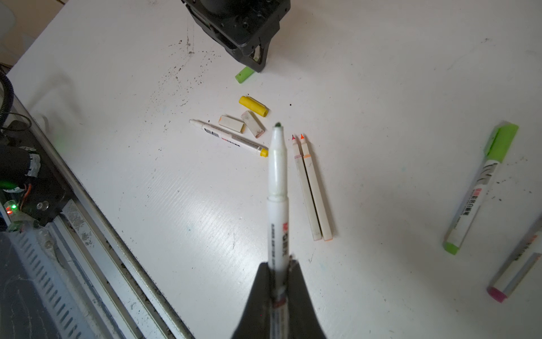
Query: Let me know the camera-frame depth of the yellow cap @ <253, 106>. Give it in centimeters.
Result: 26.0
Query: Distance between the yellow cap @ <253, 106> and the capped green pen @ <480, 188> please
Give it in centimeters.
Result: 26.7
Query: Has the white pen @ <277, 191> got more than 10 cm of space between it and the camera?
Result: no
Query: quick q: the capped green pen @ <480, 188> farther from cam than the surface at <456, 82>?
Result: no
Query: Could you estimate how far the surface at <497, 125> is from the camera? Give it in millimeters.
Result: 209
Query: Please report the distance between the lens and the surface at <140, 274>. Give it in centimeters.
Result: 25.2
